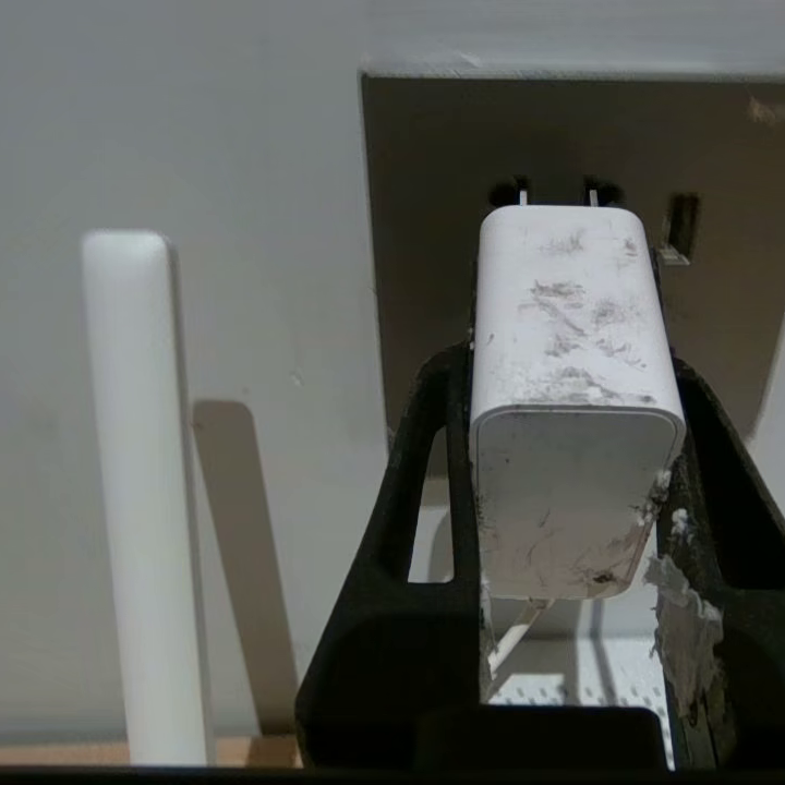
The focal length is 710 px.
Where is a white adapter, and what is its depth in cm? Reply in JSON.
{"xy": [576, 399], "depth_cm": 9.2}
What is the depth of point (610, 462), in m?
0.100
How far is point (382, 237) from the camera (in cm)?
13.2
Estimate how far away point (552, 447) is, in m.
0.097
